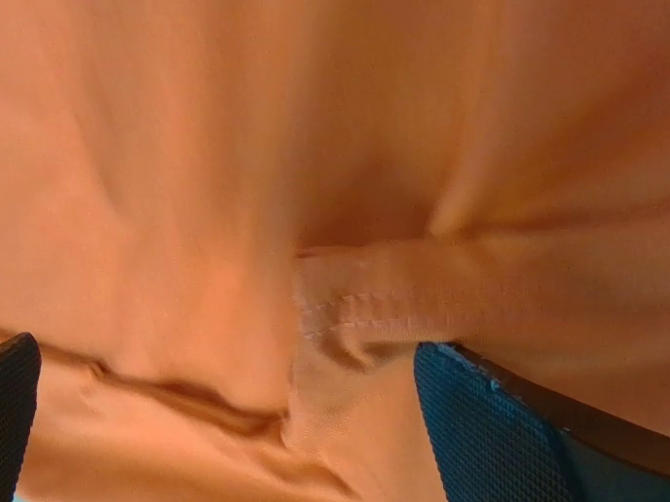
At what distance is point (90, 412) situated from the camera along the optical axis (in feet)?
0.799

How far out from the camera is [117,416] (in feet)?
0.776

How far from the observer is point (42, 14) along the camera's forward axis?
153mm

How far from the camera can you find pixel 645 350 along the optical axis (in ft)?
0.474

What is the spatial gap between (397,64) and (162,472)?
18.8cm

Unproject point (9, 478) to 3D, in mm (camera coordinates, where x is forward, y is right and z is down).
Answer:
(116, -65, 46)

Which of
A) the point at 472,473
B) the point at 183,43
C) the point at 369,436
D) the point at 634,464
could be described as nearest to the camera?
the point at 634,464

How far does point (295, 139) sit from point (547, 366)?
0.252ft

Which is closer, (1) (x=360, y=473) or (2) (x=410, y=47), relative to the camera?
(2) (x=410, y=47)

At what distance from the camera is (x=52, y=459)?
0.270 metres

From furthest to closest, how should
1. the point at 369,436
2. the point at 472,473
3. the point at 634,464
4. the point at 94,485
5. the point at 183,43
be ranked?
the point at 94,485
the point at 369,436
the point at 183,43
the point at 472,473
the point at 634,464

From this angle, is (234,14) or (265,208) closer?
(234,14)

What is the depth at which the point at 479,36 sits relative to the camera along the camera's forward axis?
123 mm

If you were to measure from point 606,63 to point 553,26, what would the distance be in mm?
11

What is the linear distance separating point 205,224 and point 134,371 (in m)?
0.079

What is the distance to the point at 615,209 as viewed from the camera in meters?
0.132

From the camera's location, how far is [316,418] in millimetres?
181

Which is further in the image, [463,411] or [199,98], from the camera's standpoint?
[199,98]

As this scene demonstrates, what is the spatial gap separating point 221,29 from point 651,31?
0.083m

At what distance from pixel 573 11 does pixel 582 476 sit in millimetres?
78

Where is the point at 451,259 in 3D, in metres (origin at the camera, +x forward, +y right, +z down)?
(0.145, 0.025, 0.002)

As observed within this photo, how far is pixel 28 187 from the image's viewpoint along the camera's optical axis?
0.189 meters

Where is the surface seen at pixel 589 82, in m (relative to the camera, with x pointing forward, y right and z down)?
(0.122, 0.045, -0.030)
